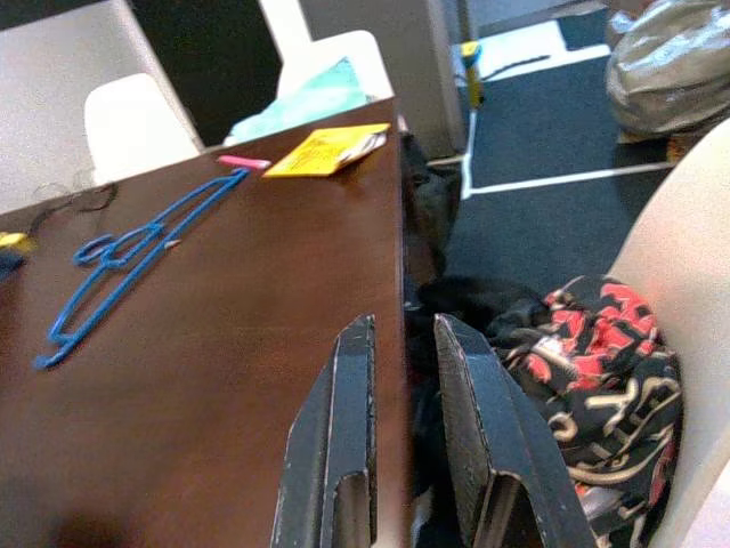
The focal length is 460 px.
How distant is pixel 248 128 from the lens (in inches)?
36.42

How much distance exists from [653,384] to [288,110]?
80.6 cm

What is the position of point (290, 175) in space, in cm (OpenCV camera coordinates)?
(-10.0, -12.9, 63.0)

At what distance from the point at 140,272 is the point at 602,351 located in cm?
48.2

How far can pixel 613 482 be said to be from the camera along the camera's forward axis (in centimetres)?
36.5

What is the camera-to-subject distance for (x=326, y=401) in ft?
0.258

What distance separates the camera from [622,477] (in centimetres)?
36.4

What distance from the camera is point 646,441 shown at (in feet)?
1.210

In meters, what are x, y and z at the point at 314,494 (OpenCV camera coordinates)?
(-0.007, 0.031, 0.065)

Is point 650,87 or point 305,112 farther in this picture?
point 650,87

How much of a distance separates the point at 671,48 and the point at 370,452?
1.621 metres

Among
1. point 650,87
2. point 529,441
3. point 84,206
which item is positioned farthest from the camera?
point 650,87

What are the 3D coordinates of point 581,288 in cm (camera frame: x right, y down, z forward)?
(24.7, 1.9, 53.4)

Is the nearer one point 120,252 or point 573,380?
point 573,380

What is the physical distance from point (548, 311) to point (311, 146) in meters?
0.397

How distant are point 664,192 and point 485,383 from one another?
0.424m

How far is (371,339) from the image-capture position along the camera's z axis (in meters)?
0.097

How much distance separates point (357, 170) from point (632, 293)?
0.327 metres

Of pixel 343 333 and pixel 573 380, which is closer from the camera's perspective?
pixel 343 333

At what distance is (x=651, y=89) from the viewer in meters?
1.313

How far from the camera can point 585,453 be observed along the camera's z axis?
14.75 inches

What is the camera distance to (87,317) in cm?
49.5

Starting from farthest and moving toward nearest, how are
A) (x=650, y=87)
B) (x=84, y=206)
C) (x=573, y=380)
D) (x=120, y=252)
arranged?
1. (x=650, y=87)
2. (x=84, y=206)
3. (x=120, y=252)
4. (x=573, y=380)
